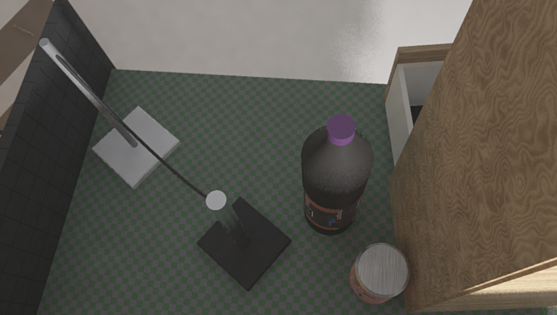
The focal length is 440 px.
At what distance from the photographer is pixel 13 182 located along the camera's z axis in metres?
0.633

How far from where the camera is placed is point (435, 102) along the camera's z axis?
46.7cm

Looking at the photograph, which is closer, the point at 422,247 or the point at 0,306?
the point at 422,247

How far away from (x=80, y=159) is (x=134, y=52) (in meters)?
1.207

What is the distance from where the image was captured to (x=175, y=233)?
29.32 inches

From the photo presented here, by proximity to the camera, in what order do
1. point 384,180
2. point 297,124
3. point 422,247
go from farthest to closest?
point 297,124
point 384,180
point 422,247

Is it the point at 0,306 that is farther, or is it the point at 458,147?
the point at 0,306

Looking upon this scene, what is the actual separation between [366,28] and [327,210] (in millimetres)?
1435

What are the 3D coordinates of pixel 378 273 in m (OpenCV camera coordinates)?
(0.135, 0.158, 0.590)

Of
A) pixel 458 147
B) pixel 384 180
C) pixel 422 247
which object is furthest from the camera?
pixel 384 180

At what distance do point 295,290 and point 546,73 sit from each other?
1.723 ft

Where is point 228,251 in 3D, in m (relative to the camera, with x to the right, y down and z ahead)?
(-0.081, 0.153, 0.712)

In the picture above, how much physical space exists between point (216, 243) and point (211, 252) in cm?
1.7

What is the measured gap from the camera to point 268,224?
28.52 inches

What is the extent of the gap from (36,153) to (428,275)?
59.8cm

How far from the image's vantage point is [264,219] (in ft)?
2.390

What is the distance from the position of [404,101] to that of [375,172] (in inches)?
5.92

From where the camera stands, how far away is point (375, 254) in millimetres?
600

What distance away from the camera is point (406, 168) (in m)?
0.612

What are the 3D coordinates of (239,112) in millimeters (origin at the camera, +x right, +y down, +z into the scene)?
(-74, -86, 830)

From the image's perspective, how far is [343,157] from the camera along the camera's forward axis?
48.1cm

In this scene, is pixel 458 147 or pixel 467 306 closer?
pixel 458 147

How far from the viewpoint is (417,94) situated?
76.7 cm
